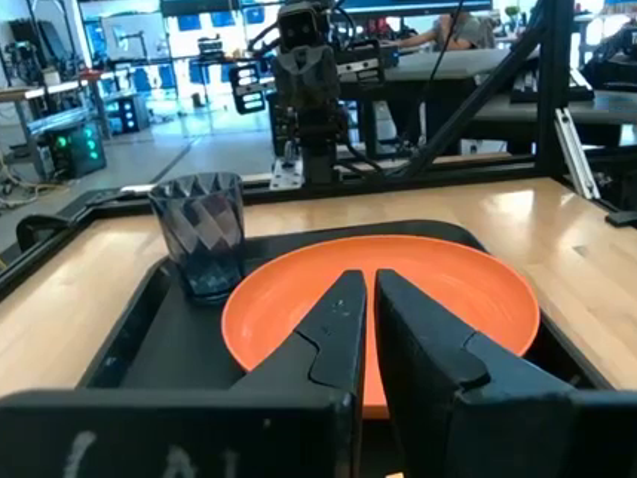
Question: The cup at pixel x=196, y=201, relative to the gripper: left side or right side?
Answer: Left

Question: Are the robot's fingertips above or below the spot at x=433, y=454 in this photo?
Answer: Above

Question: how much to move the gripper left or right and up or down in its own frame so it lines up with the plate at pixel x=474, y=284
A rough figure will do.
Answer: 122mm right, 151mm down

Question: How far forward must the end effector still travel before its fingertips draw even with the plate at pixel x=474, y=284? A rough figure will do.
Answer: Approx. 291mm

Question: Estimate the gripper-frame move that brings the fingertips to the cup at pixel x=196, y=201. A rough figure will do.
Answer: 134mm left, 86mm down, 333mm forward

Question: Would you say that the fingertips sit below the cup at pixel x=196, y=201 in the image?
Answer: Yes

